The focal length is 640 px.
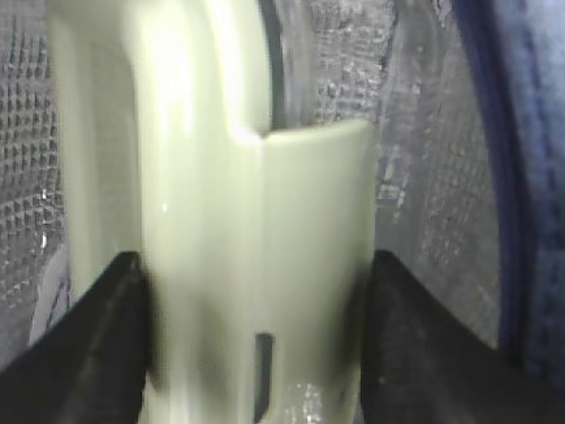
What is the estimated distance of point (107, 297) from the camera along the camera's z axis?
9.7cm

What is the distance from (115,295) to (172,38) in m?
0.04

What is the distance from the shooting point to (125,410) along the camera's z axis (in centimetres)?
9.8

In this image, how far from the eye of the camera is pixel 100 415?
0.08m

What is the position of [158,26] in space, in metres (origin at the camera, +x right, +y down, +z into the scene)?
(-0.019, -0.028, 0.094)

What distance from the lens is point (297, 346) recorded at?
0.10m

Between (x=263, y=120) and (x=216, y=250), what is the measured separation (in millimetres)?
22

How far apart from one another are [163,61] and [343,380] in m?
0.06

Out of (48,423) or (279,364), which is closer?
(48,423)

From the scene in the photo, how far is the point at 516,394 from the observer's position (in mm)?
76

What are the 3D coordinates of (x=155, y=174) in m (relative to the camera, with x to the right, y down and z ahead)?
(-0.020, -0.006, 0.100)

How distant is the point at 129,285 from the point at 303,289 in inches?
1.09

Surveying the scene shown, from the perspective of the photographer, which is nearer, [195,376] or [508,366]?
[508,366]

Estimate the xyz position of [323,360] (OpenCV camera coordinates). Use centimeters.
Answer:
(0.7, 2.4, 10.7)

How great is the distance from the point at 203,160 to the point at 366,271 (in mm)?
34

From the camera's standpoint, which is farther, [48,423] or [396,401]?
[396,401]

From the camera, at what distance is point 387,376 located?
0.10 metres

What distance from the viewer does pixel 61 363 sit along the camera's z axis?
0.08 m

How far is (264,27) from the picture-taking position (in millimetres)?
87

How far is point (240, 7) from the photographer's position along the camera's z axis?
8.7 centimetres

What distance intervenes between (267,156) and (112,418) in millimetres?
42
